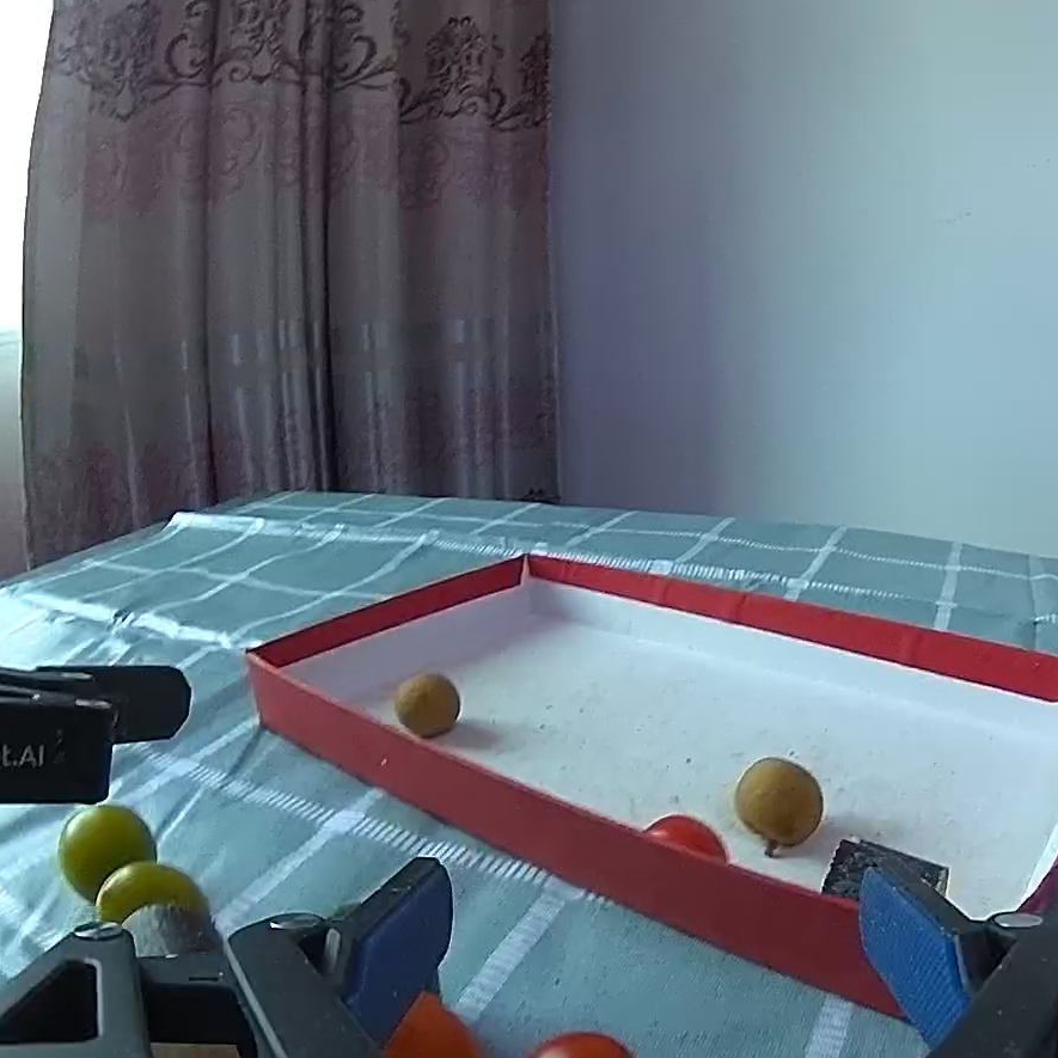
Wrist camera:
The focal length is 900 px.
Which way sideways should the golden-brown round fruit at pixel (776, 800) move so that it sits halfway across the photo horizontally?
left
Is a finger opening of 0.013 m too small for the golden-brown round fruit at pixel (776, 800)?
yes
